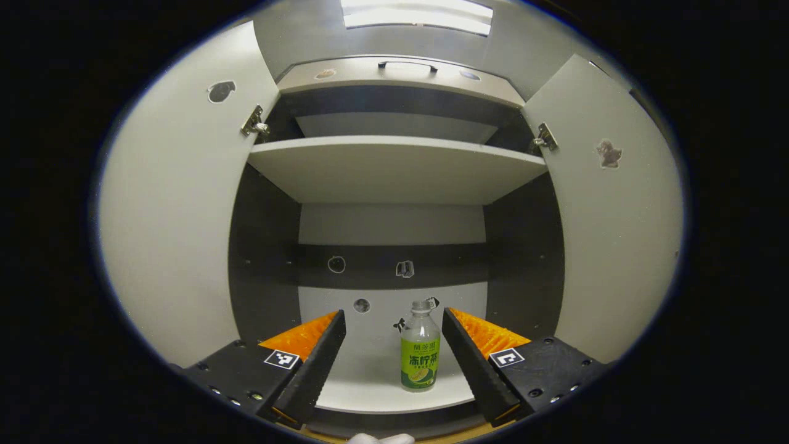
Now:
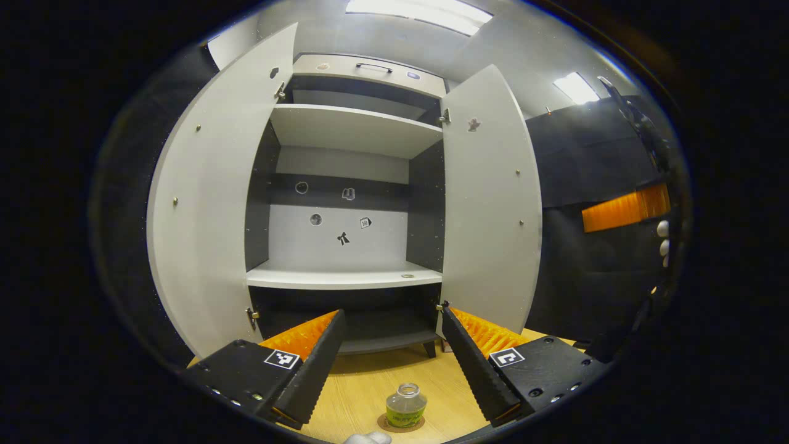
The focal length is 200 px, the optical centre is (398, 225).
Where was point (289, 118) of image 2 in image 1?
[288, 164]
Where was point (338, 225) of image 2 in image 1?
[393, 310]
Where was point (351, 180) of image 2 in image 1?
[406, 247]
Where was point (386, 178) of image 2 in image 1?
[455, 238]
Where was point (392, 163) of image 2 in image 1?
[459, 215]
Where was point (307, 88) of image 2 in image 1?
[311, 112]
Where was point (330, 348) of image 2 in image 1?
on the gripper
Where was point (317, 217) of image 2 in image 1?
[363, 302]
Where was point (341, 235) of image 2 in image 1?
[399, 322]
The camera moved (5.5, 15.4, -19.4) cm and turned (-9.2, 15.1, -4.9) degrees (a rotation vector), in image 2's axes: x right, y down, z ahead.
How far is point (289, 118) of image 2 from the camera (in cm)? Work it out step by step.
Match in image 1: (288, 164)
Lens distortion: too large to triangulate
Depth ~ 37.9 cm
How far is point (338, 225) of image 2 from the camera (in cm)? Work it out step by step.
Match in image 1: (393, 310)
Lens distortion: too large to triangulate
Depth ~ 64.1 cm
